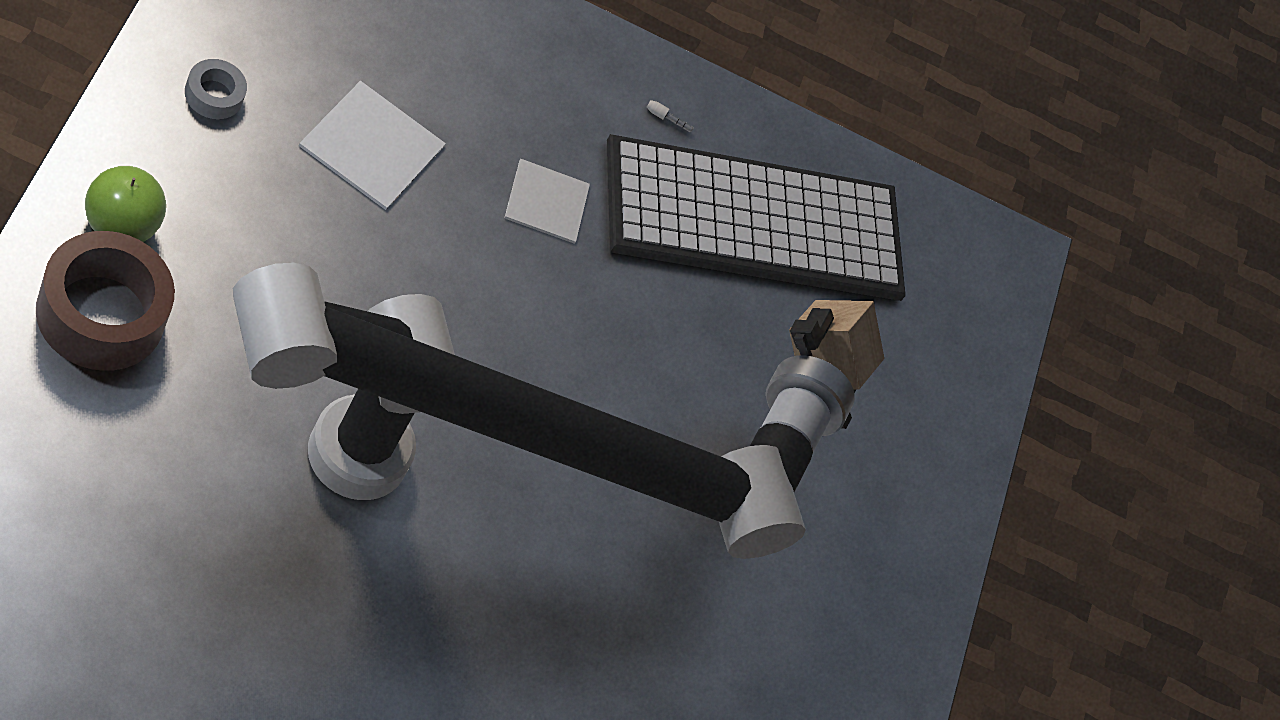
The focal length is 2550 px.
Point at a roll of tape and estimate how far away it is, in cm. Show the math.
Position in the image: (117, 266)
Opposite edges: (86, 367), (124, 234)
Apparent span = √((124 - 86)² + (367 - 234)²) = 138 px
Physical span ≈ 12.0 cm
Distance = focal length × physical span / apparent span = 2550 × 12.0 / 138 = 221.7 cm
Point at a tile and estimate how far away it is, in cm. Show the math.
Position in the image: (372, 145)
Opposite edges: (329, 113), (415, 176)
Apparent span = √((415 - 329)² + (176 - 113)²) = 107 px
Physical span ≈ 10.0 cm
Distance = focal length × physical span / apparent span = 2550 × 10.0 / 107 = 238.3 cm
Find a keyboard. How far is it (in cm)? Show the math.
Position in the image: (753, 218)
Opposite edges: (608, 193), (899, 241)
Apparent span = √((899 - 608)² + (241 - 193)²) = 295 px
Physical span ≈ 30.0 cm
Distance = focal length × physical span / apparent span = 2550 × 30.0 / 295 = 259.3 cm
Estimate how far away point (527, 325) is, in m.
2.326
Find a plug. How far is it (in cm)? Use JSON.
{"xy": [664, 112], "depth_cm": 249.4}
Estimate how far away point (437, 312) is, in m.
2.049
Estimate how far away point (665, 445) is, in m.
2.076
